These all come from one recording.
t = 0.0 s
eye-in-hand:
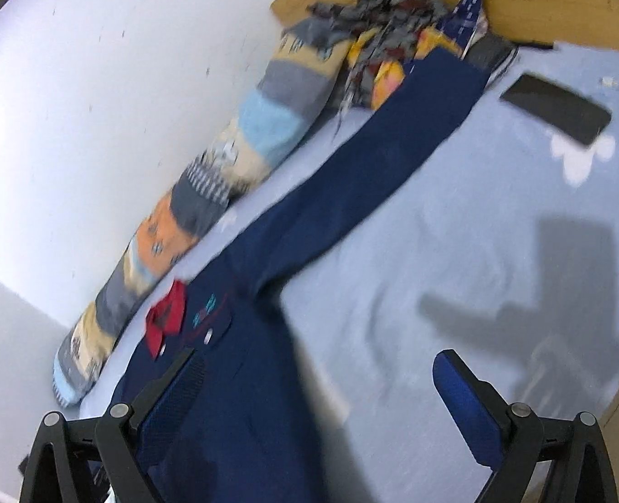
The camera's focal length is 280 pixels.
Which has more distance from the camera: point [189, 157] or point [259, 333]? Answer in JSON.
{"answer": "point [189, 157]"}
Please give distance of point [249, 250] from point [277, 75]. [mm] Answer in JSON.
{"answer_mm": 430}
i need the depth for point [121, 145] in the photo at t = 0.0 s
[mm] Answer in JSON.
{"answer_mm": 899}
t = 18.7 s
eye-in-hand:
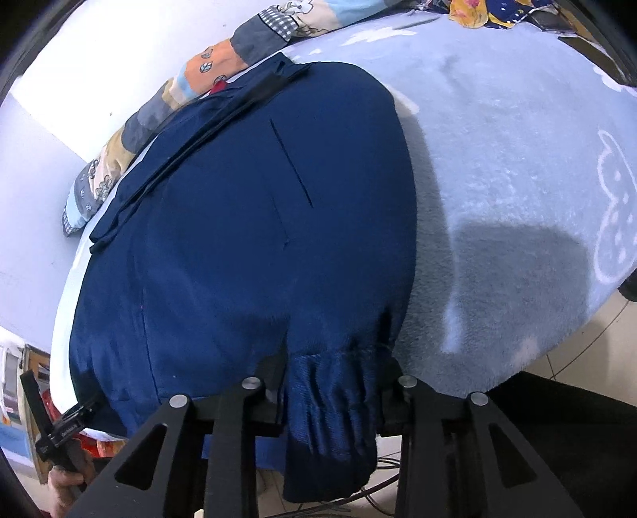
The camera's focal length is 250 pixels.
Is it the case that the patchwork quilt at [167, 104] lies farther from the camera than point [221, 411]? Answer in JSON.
{"answer": true}
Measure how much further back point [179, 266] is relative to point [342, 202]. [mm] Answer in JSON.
{"answer_mm": 39}
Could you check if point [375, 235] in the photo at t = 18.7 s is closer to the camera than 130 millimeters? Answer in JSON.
{"answer": true}
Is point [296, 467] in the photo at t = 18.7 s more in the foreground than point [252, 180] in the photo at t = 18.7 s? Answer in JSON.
{"answer": true}
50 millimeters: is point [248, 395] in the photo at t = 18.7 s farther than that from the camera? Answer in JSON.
{"answer": true}
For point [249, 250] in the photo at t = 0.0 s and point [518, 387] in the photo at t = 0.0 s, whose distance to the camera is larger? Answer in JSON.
{"answer": "point [249, 250] in the photo at t = 0.0 s"}
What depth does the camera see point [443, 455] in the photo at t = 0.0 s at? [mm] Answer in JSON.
{"answer_mm": 142}
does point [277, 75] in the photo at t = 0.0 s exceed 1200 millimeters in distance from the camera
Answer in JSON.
{"answer": false}
